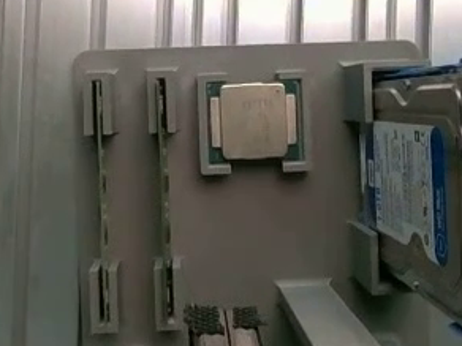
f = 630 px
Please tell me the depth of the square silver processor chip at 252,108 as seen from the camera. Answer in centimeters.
35.7 centimeters
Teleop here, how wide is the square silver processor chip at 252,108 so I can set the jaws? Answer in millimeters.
38 millimeters
